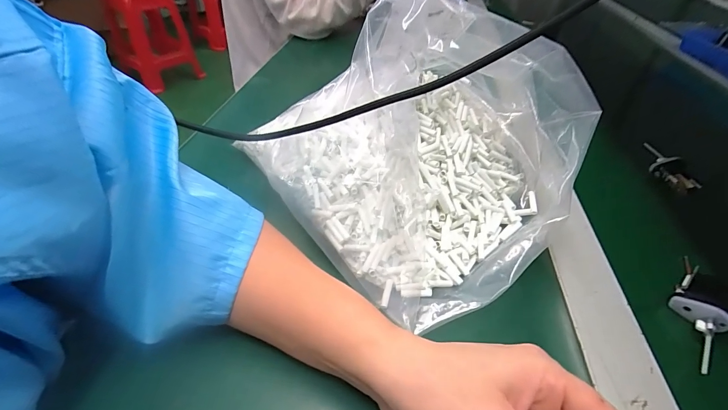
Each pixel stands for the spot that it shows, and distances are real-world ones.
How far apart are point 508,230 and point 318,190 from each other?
16.8 cm

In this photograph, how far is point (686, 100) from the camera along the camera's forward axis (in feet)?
3.363

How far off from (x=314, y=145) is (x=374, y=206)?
9.3 centimetres

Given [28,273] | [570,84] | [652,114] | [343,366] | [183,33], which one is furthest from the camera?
[183,33]

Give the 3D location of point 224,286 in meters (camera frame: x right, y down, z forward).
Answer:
(-0.084, 0.049, 0.209)

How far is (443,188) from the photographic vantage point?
30.4 cm

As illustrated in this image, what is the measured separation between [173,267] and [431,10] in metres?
0.272

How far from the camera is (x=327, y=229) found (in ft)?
0.935

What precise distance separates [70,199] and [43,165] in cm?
1.8

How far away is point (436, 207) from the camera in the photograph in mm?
306

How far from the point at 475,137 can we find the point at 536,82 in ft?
0.226

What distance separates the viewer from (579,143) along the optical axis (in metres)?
0.286

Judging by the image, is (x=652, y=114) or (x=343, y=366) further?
(x=652, y=114)

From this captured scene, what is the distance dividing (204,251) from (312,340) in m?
0.084

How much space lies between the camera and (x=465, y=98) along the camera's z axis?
36.5 centimetres

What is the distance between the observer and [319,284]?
0.207 meters

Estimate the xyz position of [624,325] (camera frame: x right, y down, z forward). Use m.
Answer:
(0.195, 0.090, 0.259)

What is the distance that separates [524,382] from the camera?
0.523 ft

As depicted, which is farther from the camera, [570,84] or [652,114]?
[652,114]

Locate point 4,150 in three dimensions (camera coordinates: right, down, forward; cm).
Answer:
(-14.8, -2.3, 14.3)

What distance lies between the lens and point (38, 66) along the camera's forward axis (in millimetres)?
152

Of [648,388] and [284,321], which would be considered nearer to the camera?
[284,321]

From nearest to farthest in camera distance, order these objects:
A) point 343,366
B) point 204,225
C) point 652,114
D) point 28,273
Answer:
1. point 28,273
2. point 343,366
3. point 204,225
4. point 652,114
